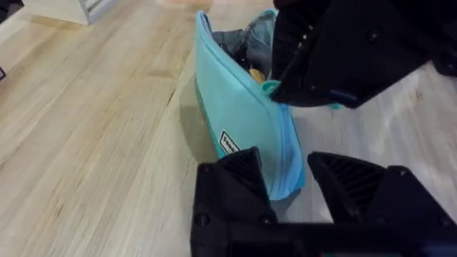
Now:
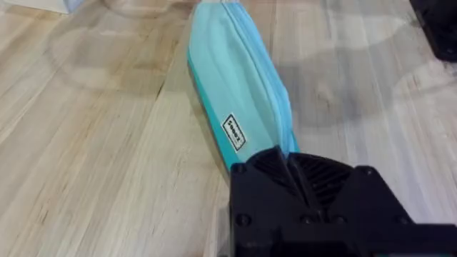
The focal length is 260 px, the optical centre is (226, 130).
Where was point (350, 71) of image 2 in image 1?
hidden
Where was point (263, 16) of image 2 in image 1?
hidden
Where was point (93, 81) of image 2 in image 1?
[109, 86]
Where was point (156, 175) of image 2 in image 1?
[166, 174]
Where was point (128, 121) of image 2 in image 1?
[140, 124]
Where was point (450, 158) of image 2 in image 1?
[452, 167]
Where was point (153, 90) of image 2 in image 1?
[165, 96]
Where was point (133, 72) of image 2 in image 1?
[147, 79]
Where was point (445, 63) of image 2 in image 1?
[447, 78]
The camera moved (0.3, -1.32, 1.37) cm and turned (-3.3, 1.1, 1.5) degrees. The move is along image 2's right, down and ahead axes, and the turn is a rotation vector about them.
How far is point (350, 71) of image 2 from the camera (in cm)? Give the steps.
Match in image 1: hidden, so can't triangulate
Depth ~ 36.3 cm
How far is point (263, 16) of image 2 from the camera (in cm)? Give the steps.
Match in image 1: hidden, so can't triangulate
Depth ~ 42.8 cm
